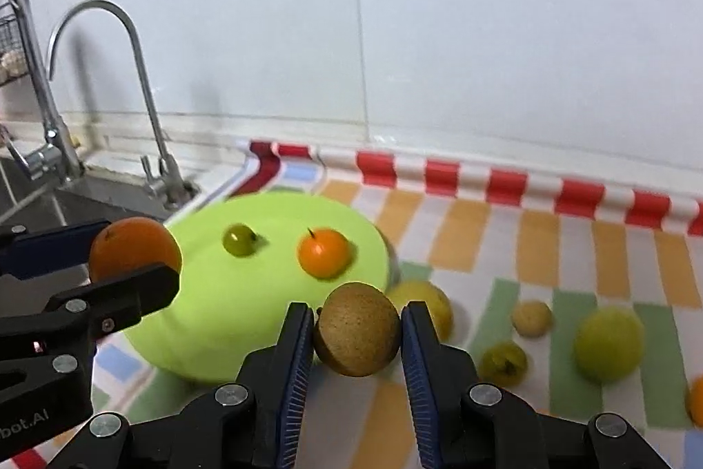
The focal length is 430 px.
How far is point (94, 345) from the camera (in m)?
0.110
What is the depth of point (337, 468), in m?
0.202
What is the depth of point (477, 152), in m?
0.419
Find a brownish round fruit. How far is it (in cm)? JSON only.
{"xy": [358, 329], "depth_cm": 11.1}
